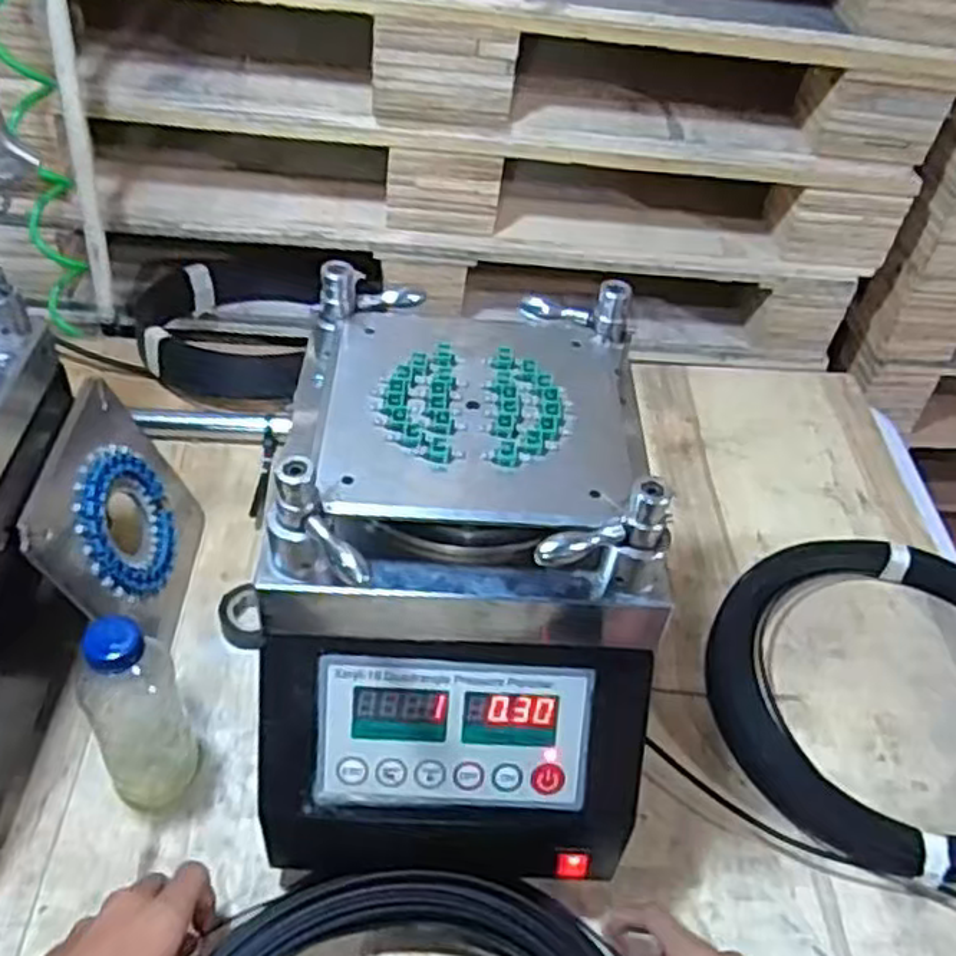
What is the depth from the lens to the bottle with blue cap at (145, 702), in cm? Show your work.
Edges: (103, 617), (164, 810)
Physical span across the view ≈ 13.0 cm
Apparent span = sqrt((164 - 103)^2 + (810 - 617)^2) = 202 px
Focal length ≈ 900 px
Distance = focal length * physical span / apparent span = 900 * 13.0 / 202 = 57.9 cm
